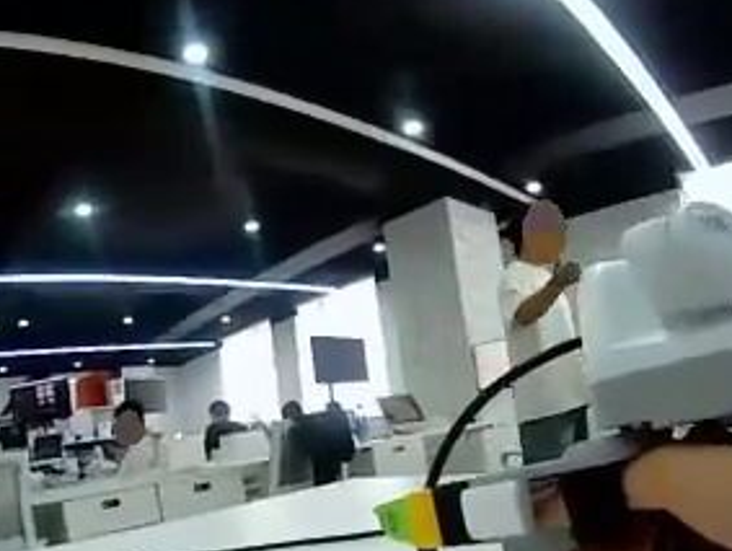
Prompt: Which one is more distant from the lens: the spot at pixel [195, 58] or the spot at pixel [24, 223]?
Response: the spot at pixel [24, 223]

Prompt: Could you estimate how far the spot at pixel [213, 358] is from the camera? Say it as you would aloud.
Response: six hundred twenty-eight centimetres

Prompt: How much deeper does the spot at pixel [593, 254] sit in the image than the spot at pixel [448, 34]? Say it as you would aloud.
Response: two hundred eighteen centimetres

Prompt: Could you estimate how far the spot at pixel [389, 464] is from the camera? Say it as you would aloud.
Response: two hundred seventy-eight centimetres

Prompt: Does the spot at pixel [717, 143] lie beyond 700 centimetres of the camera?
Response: no

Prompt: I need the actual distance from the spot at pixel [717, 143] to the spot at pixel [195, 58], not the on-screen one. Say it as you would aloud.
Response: three hundred ninety-four centimetres

